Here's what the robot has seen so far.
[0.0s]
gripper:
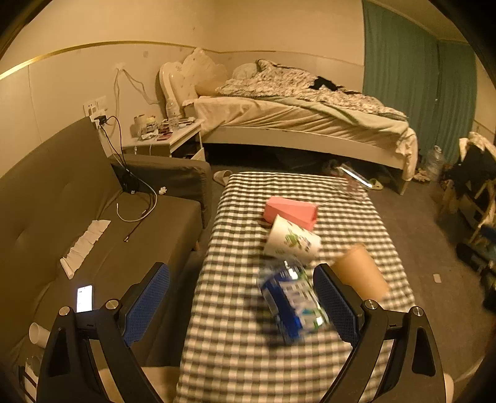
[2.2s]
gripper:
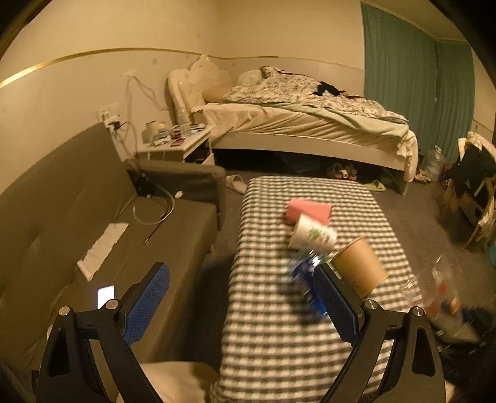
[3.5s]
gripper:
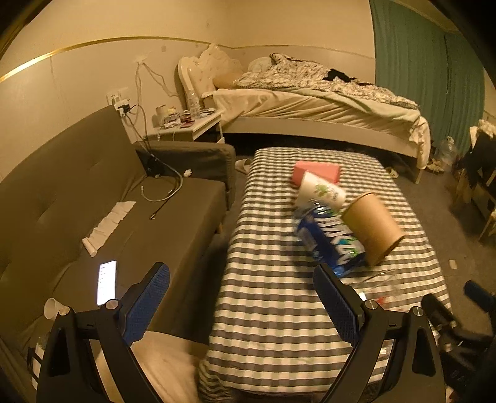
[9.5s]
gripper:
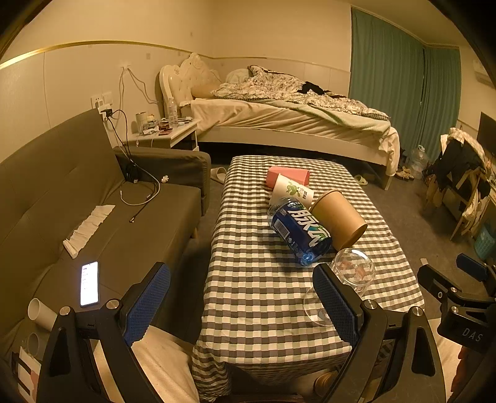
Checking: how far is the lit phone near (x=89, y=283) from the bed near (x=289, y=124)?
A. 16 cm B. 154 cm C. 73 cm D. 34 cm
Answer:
B
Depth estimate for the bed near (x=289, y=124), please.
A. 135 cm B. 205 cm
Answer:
A
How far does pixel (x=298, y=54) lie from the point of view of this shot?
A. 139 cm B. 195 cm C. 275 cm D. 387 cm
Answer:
B
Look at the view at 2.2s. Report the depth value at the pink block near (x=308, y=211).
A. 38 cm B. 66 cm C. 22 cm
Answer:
A
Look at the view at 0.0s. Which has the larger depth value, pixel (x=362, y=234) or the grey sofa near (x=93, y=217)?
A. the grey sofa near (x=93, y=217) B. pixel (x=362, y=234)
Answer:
A
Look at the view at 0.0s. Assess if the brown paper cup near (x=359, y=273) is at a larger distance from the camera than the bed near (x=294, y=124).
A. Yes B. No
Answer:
B
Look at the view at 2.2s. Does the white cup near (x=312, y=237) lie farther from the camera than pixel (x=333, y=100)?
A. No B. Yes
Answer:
A
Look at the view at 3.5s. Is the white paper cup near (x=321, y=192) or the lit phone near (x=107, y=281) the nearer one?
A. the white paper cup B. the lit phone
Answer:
A
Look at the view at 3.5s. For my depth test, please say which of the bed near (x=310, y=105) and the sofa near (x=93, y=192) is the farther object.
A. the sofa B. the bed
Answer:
B
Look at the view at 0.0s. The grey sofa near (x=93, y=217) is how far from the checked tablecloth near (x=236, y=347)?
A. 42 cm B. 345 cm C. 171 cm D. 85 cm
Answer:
D
